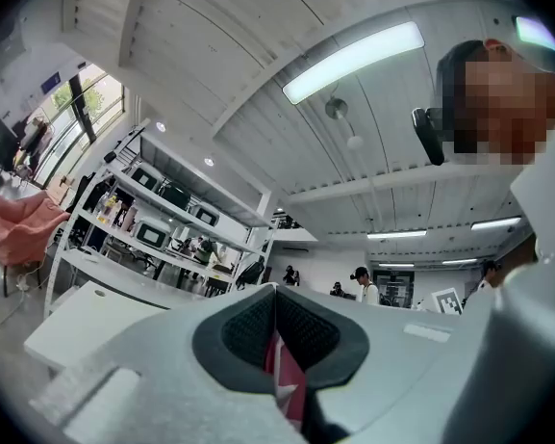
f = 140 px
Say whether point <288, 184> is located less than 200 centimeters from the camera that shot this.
no
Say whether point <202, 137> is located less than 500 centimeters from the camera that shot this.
yes
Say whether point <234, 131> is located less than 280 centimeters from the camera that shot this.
yes
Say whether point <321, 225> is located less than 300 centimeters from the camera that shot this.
no
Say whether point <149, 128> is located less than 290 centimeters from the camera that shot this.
no
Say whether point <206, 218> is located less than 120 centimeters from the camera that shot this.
no
